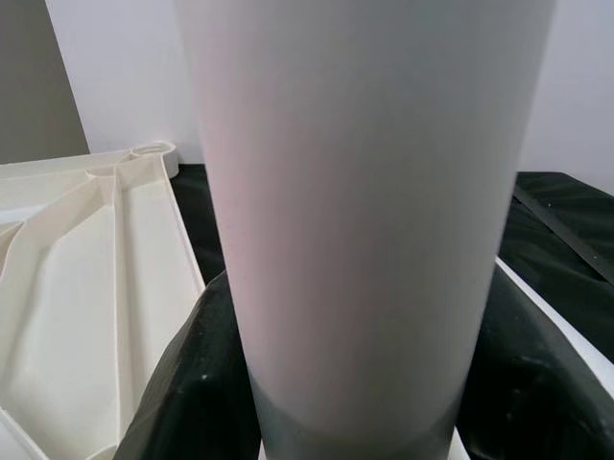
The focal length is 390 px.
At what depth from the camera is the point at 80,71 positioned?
47.0cm

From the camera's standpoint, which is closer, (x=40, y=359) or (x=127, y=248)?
(x=40, y=359)

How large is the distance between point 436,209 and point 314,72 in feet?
0.077

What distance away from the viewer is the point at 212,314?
0.066 m

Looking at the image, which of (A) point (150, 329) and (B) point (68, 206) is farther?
(B) point (68, 206)

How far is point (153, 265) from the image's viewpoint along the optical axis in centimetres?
32.2

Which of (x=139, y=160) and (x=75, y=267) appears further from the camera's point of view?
(x=139, y=160)

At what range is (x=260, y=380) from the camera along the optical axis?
5.9 cm

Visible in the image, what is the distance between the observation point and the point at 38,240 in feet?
1.144

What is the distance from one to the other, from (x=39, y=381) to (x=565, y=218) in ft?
1.783

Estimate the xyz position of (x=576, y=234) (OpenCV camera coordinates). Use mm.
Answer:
(311, 9, 451)

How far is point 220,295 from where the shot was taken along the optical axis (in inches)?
2.76

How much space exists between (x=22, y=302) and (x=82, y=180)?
0.686 ft

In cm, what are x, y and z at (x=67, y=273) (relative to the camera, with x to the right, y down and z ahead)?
(-18.2, 3.6, 29.3)

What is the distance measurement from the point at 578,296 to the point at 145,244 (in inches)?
15.02

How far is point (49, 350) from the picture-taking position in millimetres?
224

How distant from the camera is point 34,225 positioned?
36.3cm

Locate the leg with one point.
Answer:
[355,212]
